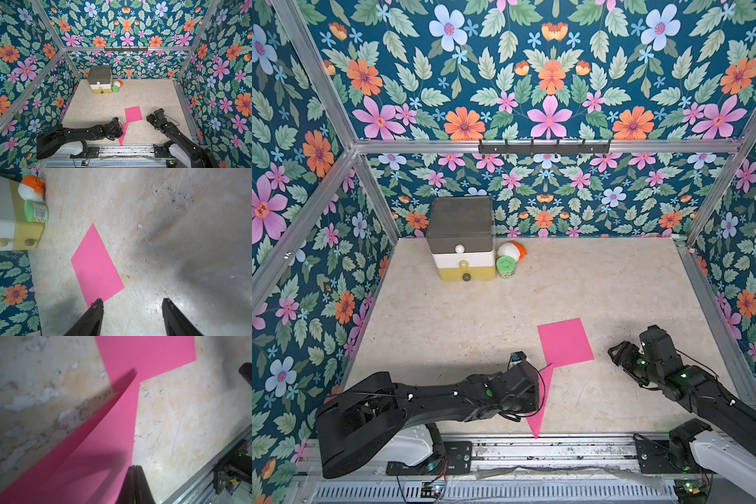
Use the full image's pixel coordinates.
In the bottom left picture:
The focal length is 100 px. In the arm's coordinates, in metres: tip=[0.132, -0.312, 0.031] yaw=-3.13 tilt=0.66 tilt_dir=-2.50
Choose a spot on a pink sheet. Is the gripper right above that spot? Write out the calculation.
Pink sheet: pixel (121, 419)
Where the gripper would land: (126, 460)
Error right in the picture: about -0.006 m
Error up in the picture: about 0.044 m
Picture right, in the arm's axes = (cos(yaw), sin(yaw)) = (cos(-3.13), sin(-3.13)) = (-1.000, -0.012)
Picture up, in the arm's axes = (-sin(yaw), cos(yaw)) = (0.012, -1.000)
Move = error right * picture right + error up * picture up = -0.006 * (-1.000, -0.012) + 0.044 * (0.012, -1.000) = (0.007, -0.044) m
Target = tip + move = (0.132, -0.312) + (0.007, -0.044) = (0.139, -0.356) m
Distance to move = sqrt(0.007^2 + (-0.044)^2) = 0.045 m
Lined up (within 0.02 m)? 0.045 >= 0.02, so no
